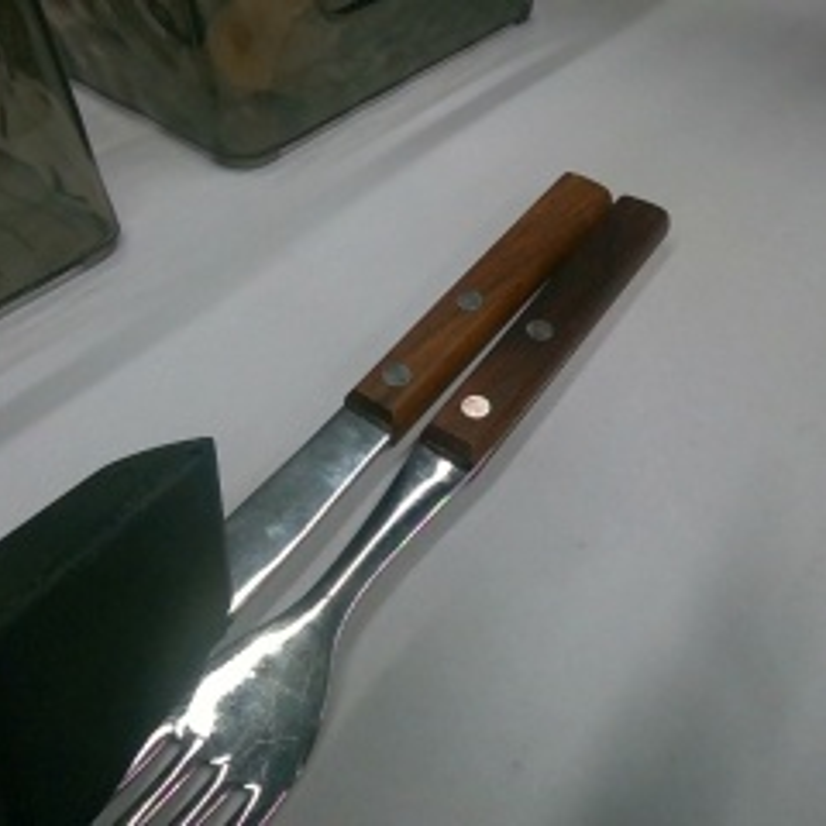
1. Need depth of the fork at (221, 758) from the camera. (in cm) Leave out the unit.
11
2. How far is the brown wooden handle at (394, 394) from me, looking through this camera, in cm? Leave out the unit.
15
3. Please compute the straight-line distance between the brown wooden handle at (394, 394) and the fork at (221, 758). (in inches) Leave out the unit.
3
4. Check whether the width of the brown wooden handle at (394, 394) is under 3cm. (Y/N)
Y
